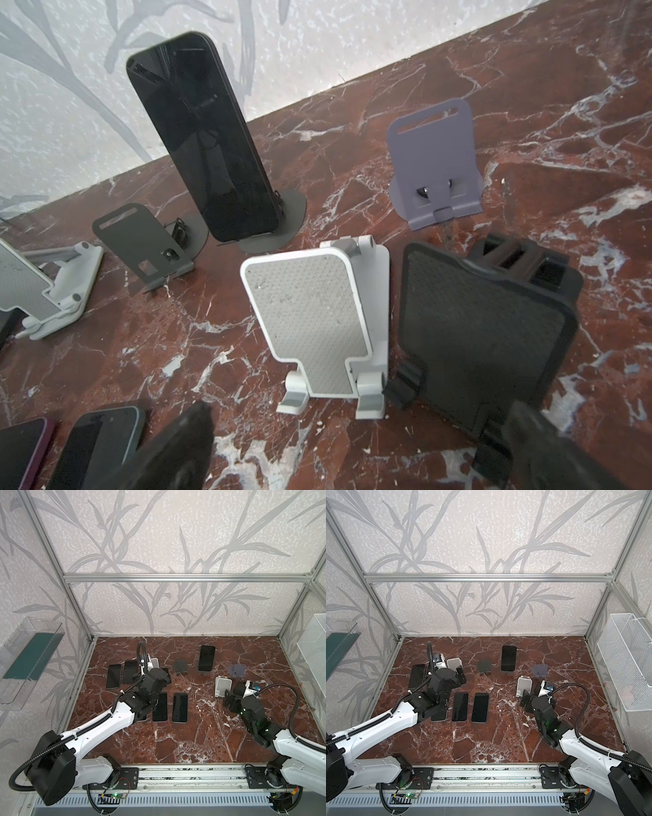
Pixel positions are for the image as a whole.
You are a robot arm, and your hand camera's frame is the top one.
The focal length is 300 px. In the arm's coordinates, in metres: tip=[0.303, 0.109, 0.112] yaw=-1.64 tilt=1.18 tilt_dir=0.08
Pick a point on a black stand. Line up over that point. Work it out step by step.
Black stand: pixel (483, 327)
Going straight down, the gripper lands at: (415, 456)
Error right in the picture: about 0.048 m
Error up in the picture: about 0.031 m
Picture right, in the arm's axes = (cos(yaw), sin(yaw)) = (cos(-1.64), sin(-1.64)) = (-0.069, -0.998)
Picture up, in the arm's axes = (-sin(yaw), cos(yaw)) = (0.998, -0.069)
Move = error right * picture right + error up * picture up = 0.048 * (-0.069, -0.998) + 0.031 * (0.998, -0.069) = (0.028, -0.050) m
Target = tip + move = (0.303, 0.109) + (0.028, -0.050) = (0.331, 0.059) m
Distance to move = sqrt(0.028^2 + (-0.050)^2) = 0.057 m
Lined up already (within 0.02 m)? 0.057 >= 0.02, so no
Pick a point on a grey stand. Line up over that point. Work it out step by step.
Grey stand: pixel (292, 212)
Going straight down, the gripper lands at: (415, 456)
Error right in the picture: about -0.102 m
Error up in the picture: about 0.210 m
Picture right, in the arm's axes = (cos(yaw), sin(yaw)) = (cos(-1.64), sin(-1.64)) = (-0.069, -0.998)
Picture up, in the arm's axes = (-sin(yaw), cos(yaw)) = (0.998, -0.069)
Move = error right * picture right + error up * picture up = -0.102 * (-0.069, -0.998) + 0.210 * (0.998, -0.069) = (0.217, 0.087) m
Target = tip + move = (0.303, 0.109) + (0.217, 0.087) = (0.520, 0.196) m
Distance to move = sqrt(0.217^2 + 0.087^2) = 0.234 m
Lined up already (within 0.02 m)? 0.234 >= 0.02, so no
